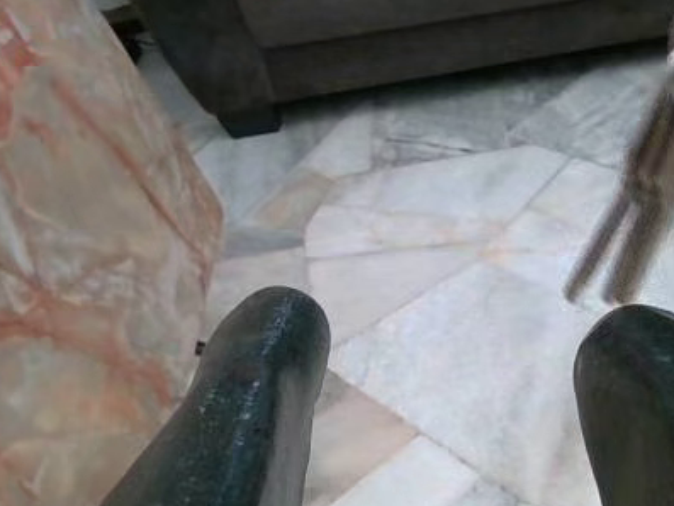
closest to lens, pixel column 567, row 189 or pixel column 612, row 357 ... Pixel column 612, row 357.
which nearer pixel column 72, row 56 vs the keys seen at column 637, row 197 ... The keys seen at column 637, row 197.
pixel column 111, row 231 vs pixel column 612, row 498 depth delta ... 69 cm.
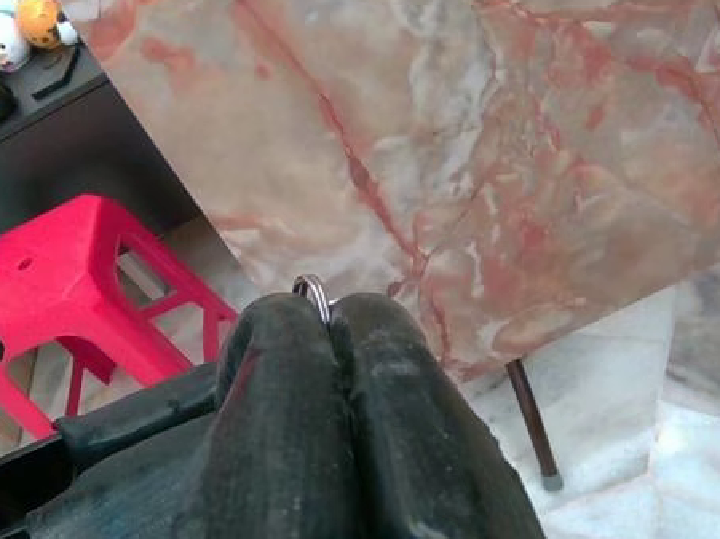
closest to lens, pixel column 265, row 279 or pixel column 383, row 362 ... Pixel column 383, row 362.
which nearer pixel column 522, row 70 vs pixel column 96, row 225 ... Pixel column 522, row 70.
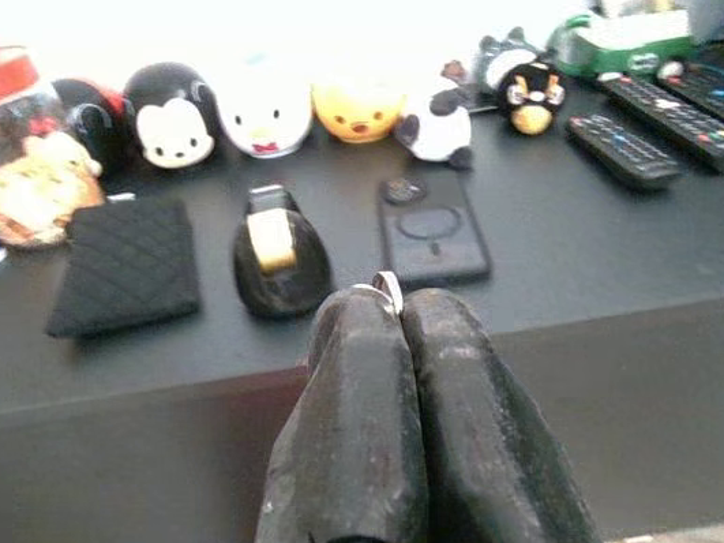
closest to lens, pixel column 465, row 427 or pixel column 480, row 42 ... Pixel column 465, row 427.
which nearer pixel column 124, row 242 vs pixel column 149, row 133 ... Pixel column 124, row 242.
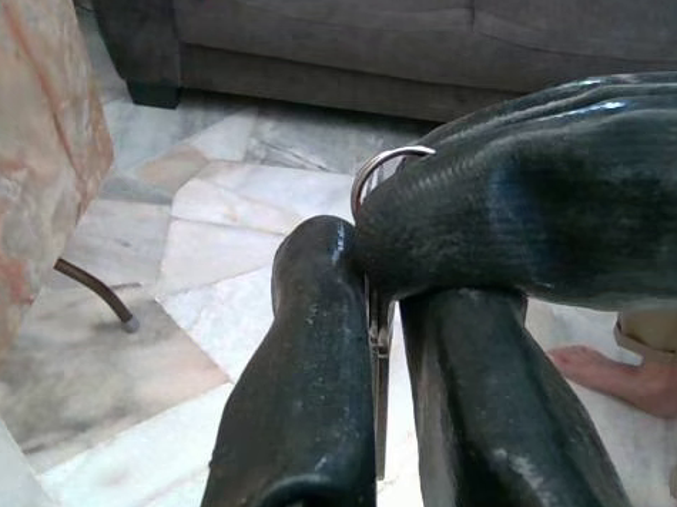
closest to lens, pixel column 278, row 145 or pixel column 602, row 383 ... Pixel column 602, row 383.
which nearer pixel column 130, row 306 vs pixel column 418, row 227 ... Pixel column 418, row 227.
